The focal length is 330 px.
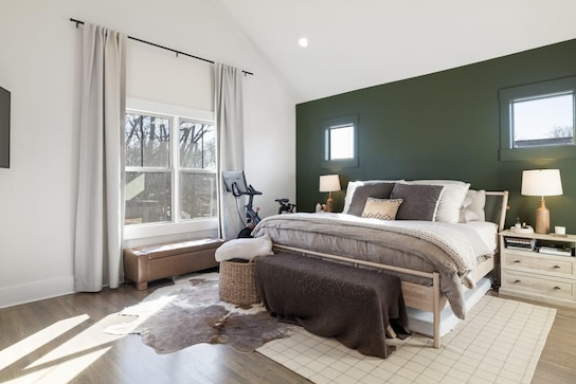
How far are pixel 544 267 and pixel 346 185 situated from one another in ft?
9.13

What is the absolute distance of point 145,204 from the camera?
415 cm

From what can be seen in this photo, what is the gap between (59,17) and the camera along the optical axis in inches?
129

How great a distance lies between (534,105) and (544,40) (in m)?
0.68

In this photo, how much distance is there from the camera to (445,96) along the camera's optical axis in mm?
4298

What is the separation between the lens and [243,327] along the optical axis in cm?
262

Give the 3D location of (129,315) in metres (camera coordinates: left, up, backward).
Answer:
(1.38, -1.08, -2.86)

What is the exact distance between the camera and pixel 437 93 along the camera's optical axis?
4.36m

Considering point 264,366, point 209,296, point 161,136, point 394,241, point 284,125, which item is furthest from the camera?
point 284,125

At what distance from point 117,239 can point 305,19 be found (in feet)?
12.1

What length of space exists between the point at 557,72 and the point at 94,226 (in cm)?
518

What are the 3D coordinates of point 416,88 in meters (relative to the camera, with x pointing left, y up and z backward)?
(-1.81, 1.46, -4.56)

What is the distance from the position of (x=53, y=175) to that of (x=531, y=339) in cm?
445

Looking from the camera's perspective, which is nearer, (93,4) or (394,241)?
(394,241)

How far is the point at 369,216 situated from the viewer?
363 centimetres

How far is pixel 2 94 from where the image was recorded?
2.79 metres

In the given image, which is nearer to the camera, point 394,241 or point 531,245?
point 394,241

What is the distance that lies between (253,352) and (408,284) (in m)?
1.21

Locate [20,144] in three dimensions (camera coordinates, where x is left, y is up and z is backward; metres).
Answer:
(2.57, 0.46, -3.10)

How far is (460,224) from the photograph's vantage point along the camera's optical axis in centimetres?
322

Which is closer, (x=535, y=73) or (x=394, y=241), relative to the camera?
(x=394, y=241)

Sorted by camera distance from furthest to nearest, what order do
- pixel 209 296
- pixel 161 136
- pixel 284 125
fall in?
pixel 284 125
pixel 161 136
pixel 209 296

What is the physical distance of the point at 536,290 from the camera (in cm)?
327
